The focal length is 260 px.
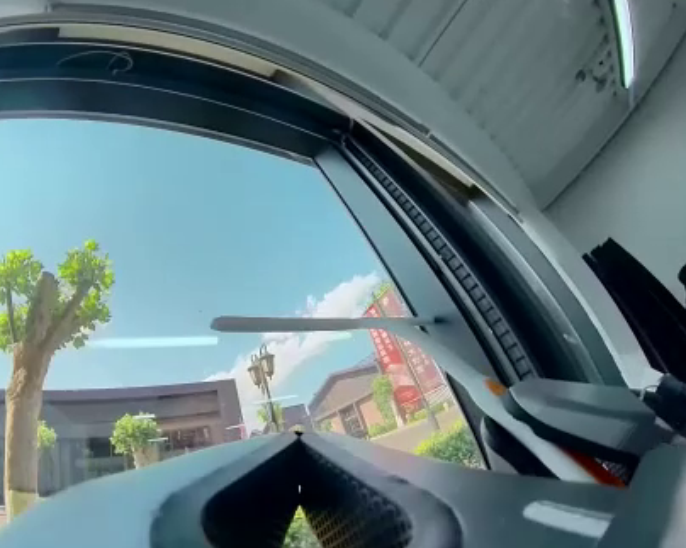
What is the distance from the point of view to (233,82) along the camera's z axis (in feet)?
1.070

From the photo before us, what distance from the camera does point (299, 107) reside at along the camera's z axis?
1.322ft

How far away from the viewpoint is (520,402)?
0.097 meters

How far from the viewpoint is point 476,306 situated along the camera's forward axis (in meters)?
0.262

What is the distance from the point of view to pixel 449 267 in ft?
0.953

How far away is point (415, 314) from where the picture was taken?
12.25 inches

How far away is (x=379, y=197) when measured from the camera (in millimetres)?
378

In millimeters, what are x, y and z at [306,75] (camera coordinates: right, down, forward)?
(-44, -298, 340)

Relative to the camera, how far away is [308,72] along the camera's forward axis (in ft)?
1.115

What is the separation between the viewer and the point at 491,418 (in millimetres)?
108
